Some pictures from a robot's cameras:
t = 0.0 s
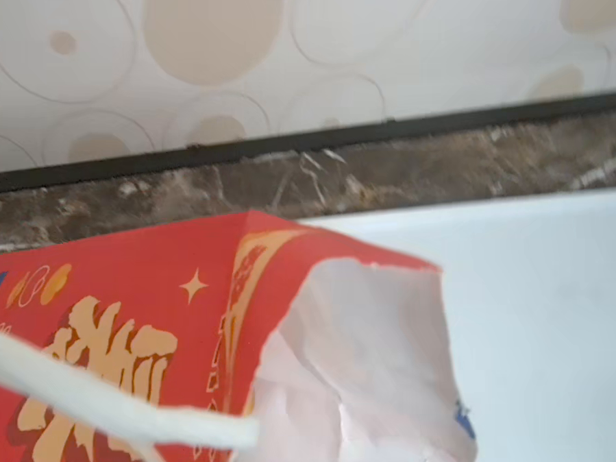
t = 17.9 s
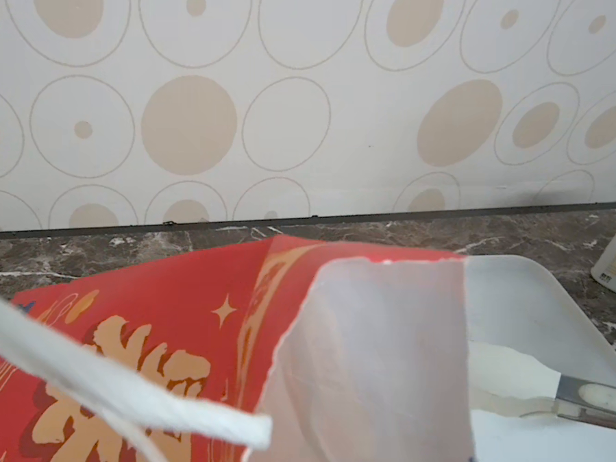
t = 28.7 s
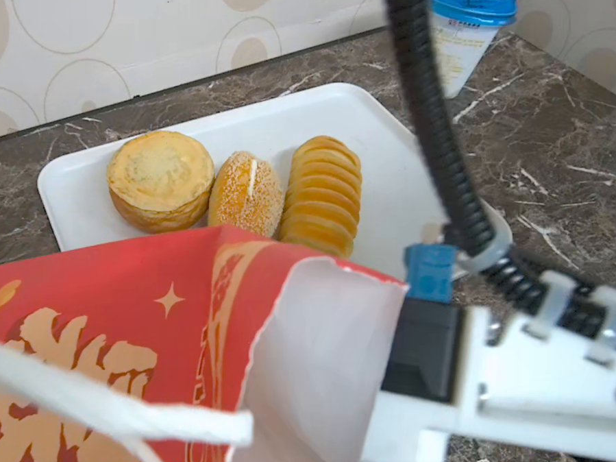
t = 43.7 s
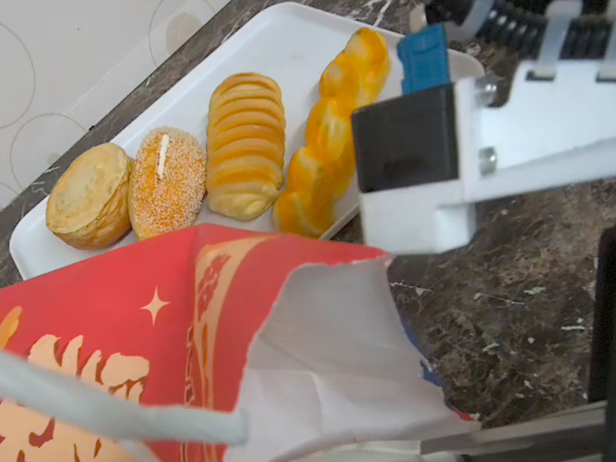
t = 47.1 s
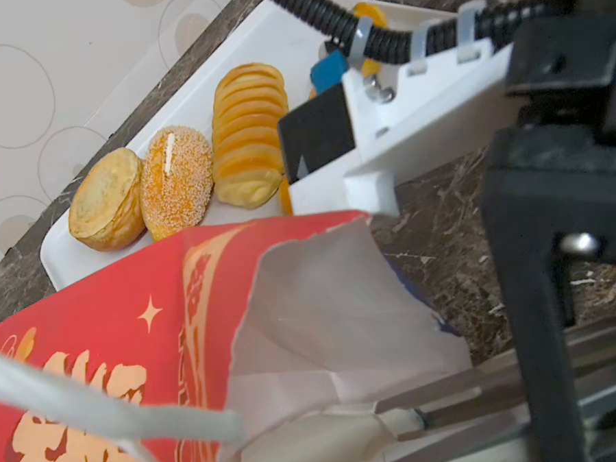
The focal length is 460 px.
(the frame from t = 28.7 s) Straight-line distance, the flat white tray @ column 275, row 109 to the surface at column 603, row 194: three hundred fifty-one millimetres.
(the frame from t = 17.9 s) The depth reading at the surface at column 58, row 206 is four hundred ninety millimetres.
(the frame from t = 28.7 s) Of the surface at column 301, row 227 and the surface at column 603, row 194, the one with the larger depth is the surface at column 603, row 194.
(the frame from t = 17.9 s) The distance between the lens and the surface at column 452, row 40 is five hundred sixty-four millimetres.
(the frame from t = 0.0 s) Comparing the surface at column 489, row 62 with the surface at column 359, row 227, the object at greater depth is the surface at column 489, row 62.
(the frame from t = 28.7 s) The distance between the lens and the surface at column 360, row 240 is four hundred forty-three millimetres.
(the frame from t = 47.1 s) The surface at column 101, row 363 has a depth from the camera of one hundred thirty-three millimetres.
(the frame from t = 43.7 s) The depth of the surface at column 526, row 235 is three hundred seventeen millimetres.
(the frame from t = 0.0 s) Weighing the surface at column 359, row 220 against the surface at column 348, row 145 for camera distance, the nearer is the surface at column 359, row 220.
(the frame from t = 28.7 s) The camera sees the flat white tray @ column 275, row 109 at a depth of five hundred forty-three millimetres.
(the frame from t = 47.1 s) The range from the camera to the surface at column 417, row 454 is one hundred thirty-nine millimetres.
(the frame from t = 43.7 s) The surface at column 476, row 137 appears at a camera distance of one hundred forty-seven millimetres.
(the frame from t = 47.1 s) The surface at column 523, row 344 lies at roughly one hundred twenty-two millimetres from the camera.
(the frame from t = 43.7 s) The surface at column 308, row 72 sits four hundred sixty-eight millimetres from the camera.
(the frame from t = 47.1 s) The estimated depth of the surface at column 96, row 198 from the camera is three hundred eighty-six millimetres.
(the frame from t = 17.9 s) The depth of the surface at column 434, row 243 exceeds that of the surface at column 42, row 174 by one hundred forty-five millimetres.
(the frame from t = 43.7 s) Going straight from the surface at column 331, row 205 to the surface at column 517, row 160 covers one hundred ninety-eight millimetres.
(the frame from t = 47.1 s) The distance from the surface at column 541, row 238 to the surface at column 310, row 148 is eighty-two millimetres.
